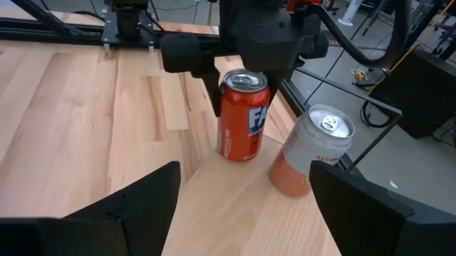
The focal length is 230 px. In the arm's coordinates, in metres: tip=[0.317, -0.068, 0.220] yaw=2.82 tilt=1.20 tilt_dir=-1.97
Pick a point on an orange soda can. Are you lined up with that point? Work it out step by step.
Orange soda can: pixel (242, 121)
Where the gripper would land if lowered straight down: below the image
Gap right in the image ≈ 0.029 m
Gap up in the image ≈ 0.156 m
Image right, in the arm's axes = (cos(yaw), sin(yaw)) = (cos(2.82), sin(2.82)) = (-0.949, 0.316)
Image up, in the arm's axes = (-sin(yaw), cos(yaw)) = (-0.316, -0.949)
Move = gap right × image right + gap up × image up = 0.029 × (-0.949, 0.316) + 0.156 × (-0.316, -0.949) = (-0.077, -0.139) m
New position = tip + move = (0.317, -0.068) + (-0.077, -0.139) = (0.240, -0.207) m
Distance to move = √((-0.077)² + (-0.139)²) = 0.159 m
Lined up (within 0.02 m)? 0.159 ≥ 0.02, so no
